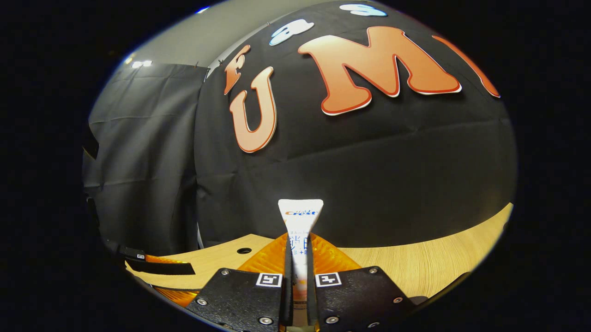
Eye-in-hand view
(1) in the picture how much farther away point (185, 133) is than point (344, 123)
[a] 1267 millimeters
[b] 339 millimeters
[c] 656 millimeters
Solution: [b] 339 millimeters
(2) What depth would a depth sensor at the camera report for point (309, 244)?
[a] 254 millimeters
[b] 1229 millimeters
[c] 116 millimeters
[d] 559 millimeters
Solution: [c] 116 millimeters
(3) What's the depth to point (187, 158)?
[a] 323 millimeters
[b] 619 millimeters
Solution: [b] 619 millimeters
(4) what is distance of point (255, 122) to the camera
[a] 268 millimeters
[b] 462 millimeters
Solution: [b] 462 millimeters
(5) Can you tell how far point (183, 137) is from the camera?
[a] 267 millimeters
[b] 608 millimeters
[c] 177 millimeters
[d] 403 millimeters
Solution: [b] 608 millimeters
